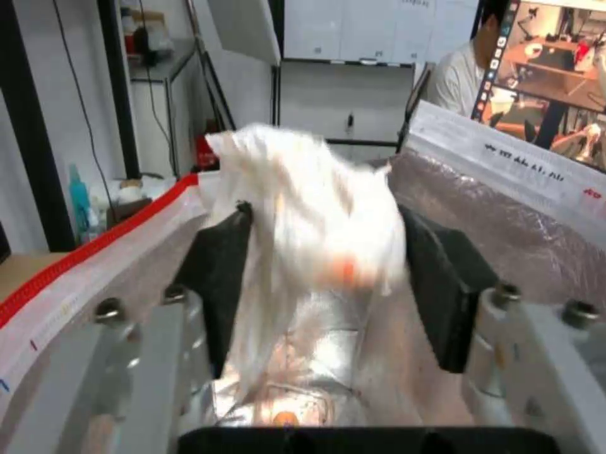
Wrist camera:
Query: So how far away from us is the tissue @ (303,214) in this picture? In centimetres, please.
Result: 12.4
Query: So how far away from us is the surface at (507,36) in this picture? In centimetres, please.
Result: 94.3
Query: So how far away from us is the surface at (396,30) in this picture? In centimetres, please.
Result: 262.6
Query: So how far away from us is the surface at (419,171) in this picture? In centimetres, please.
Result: 30.0
